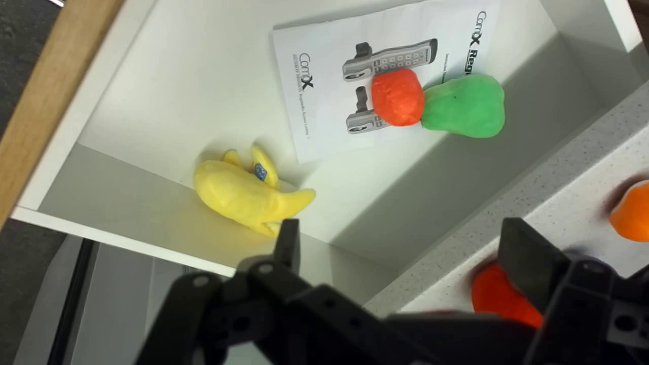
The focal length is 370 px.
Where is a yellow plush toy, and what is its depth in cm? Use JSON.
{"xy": [240, 193], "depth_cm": 36.3}
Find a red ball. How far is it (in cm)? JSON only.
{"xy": [397, 92], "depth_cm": 34.3}
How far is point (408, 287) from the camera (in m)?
0.372
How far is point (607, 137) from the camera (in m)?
0.289
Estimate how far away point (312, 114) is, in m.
0.378
